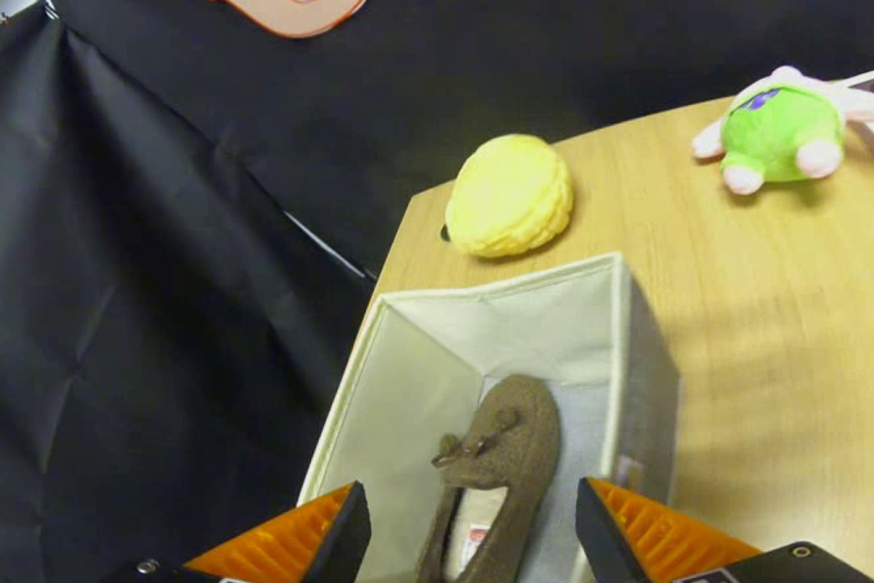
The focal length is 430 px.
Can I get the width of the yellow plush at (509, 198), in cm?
15.0 cm
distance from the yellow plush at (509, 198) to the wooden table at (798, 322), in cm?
31.7 cm
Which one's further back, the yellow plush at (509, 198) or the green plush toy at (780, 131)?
the yellow plush
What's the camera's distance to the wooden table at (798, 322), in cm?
27.7 cm
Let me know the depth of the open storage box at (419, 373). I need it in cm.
31.2 cm
